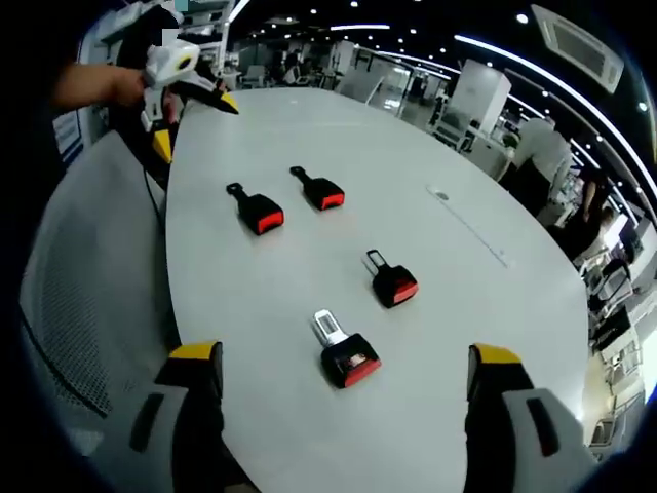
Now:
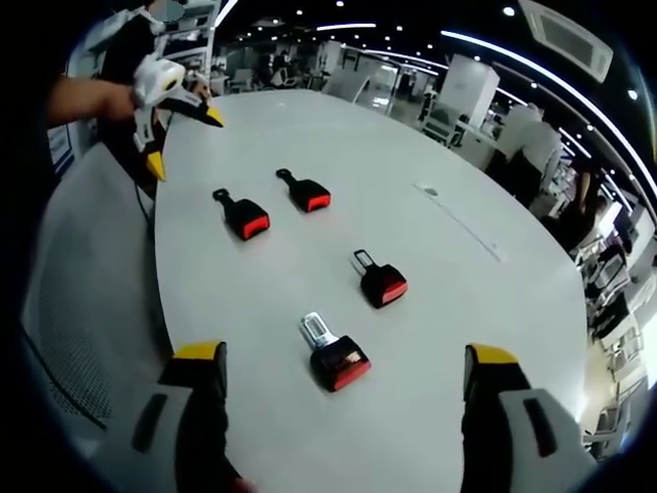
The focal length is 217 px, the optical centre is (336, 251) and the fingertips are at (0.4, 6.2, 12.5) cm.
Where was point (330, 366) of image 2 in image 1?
[340, 363]
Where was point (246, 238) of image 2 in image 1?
[260, 233]
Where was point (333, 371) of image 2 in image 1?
[344, 368]
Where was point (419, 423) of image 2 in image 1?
[424, 424]
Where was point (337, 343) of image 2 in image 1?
[348, 341]
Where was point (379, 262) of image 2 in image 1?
[391, 262]
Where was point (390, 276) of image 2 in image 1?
[402, 277]
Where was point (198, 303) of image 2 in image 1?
[208, 298]
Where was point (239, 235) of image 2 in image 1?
[253, 230]
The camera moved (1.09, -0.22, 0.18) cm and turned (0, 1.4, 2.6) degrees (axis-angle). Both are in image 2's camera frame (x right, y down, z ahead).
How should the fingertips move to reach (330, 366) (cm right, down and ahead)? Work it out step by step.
In image 1: (340, 363)
Lens distortion: too large to triangulate
Estimated depth: about 18.8 cm
Right of the camera: about -0.6 cm
Down from the camera: about 11.0 cm
From the fingertips = (right, down, depth) - fingertips = (-0.6, 11.0, 18.8) - (0.4, 6.2, 12.5) = (-1.0, 4.8, 6.3) cm
Between the fingers? no
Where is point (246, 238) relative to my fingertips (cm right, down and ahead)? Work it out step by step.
In image 1: (260, 233)
Lens distortion: small
Corrected for the turn = (260, 233) rotated by (0, -1.4, -2.6) degrees = (253, 236)
Parallax in x = 253 - 246 = 7 px, too small to triangulate
Estimated depth: about 29.5 cm
Right of the camera: about -12.9 cm
Down from the camera: about -1.9 cm
From the fingertips = (right, down, depth) - fingertips = (-12.9, -1.9, 29.5) - (0.4, 6.2, 12.5) = (-13.3, -8.1, 17.0) cm
Between the fingers? no
